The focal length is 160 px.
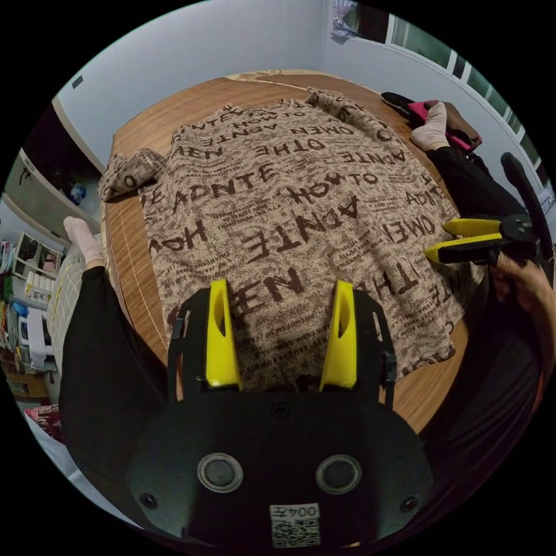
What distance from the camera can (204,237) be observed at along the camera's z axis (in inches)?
8.53

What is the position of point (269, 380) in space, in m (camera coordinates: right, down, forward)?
(-0.014, 0.118, 0.178)

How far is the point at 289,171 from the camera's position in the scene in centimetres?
25.2

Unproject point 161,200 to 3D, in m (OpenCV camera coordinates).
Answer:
(-0.220, -0.151, 0.228)

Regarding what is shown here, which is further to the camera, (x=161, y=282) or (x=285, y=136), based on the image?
(x=285, y=136)

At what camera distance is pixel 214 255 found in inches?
8.32

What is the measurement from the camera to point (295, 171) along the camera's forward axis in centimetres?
25.3

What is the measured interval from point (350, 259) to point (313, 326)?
4.19 inches

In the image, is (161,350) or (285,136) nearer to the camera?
(161,350)

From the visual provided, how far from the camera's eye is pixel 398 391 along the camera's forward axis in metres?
0.184

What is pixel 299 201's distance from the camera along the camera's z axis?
236 mm

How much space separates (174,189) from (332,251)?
299 mm

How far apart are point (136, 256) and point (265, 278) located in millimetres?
232

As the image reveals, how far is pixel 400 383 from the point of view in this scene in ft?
0.616

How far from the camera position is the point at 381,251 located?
22.1cm

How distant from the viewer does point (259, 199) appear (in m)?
0.236

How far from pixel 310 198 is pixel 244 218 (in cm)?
11.0

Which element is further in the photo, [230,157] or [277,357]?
[230,157]

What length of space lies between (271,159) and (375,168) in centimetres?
22.1

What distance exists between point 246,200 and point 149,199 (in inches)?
7.84

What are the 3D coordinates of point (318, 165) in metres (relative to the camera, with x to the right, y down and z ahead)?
(0.071, -0.223, 0.258)
